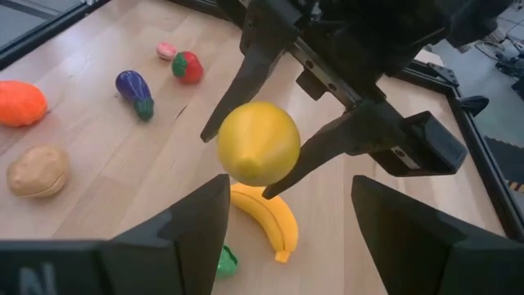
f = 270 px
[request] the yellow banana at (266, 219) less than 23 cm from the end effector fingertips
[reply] yes
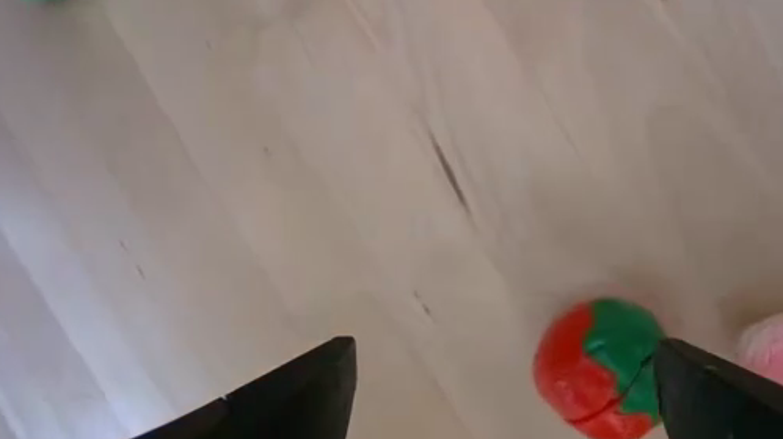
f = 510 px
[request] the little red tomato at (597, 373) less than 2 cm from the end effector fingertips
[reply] no
